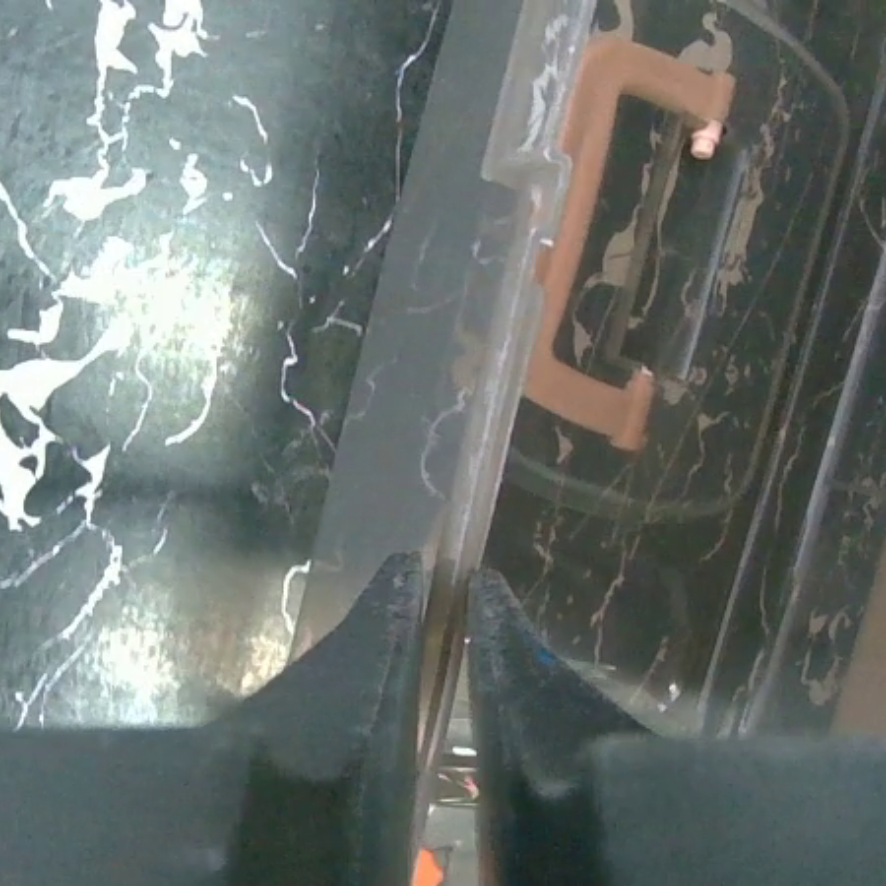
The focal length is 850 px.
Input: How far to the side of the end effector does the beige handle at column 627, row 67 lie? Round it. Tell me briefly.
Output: Looks like 0.06 metres right.
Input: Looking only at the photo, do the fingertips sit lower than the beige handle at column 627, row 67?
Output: Yes.
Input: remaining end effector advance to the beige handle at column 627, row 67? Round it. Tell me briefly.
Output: The beige handle at column 627, row 67 is 0.19 metres ahead.
